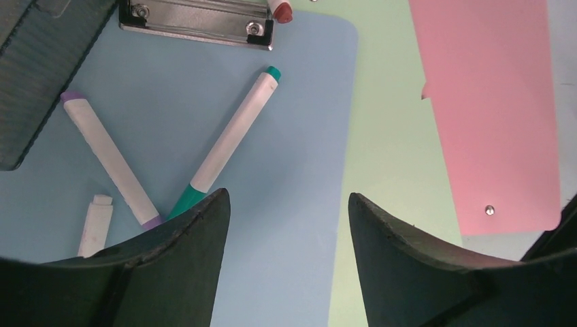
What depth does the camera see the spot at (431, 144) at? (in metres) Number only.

0.223

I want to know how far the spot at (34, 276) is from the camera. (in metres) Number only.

0.041

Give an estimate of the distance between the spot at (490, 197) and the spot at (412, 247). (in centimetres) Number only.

20.4

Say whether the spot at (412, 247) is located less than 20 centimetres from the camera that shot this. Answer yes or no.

Yes.

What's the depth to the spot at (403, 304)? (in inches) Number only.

3.1

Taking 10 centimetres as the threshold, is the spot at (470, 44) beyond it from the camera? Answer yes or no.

Yes.

